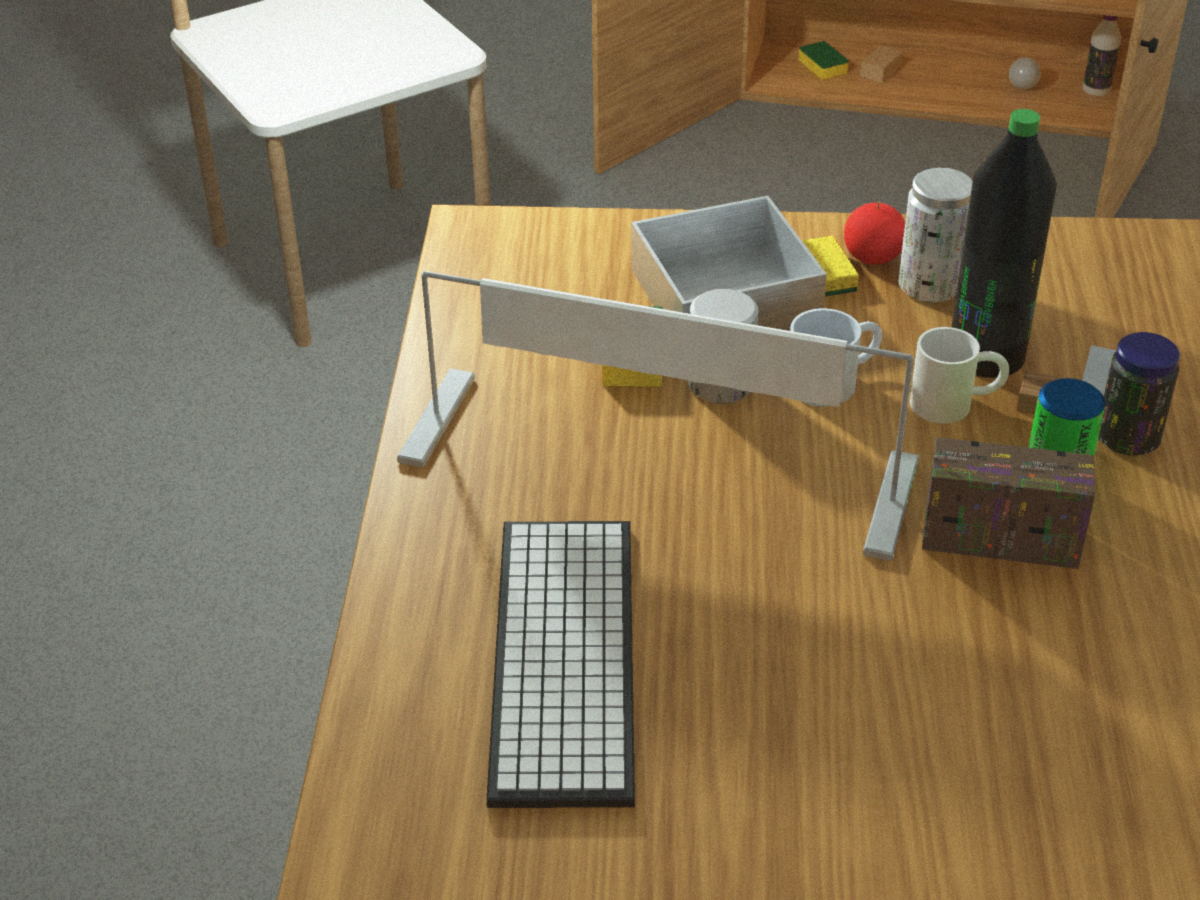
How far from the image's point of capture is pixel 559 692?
65.42 inches

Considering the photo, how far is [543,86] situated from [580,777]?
8.520ft

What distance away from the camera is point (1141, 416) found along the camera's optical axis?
74.20 inches

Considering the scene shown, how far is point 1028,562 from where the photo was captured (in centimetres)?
180.3

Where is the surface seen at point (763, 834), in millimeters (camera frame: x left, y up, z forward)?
(-141, -333, 1554)

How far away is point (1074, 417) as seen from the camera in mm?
1790

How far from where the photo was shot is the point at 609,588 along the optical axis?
1.761 m

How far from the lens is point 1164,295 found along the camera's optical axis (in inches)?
84.58

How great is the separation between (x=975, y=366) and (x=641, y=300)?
0.423 meters

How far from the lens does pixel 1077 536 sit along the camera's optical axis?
176.9 centimetres

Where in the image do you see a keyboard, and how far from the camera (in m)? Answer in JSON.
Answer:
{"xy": [563, 668], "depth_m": 1.684}

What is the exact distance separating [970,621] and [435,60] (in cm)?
170.6

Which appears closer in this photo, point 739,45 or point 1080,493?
point 1080,493

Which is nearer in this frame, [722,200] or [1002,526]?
[1002,526]

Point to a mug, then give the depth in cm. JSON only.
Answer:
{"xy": [949, 374], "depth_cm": 192.7}

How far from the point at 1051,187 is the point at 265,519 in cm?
147.1

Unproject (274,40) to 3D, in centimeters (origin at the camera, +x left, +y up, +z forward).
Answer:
(57.0, 71.7, 314.7)

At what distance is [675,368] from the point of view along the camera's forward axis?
182.6cm

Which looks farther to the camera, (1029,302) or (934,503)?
(1029,302)
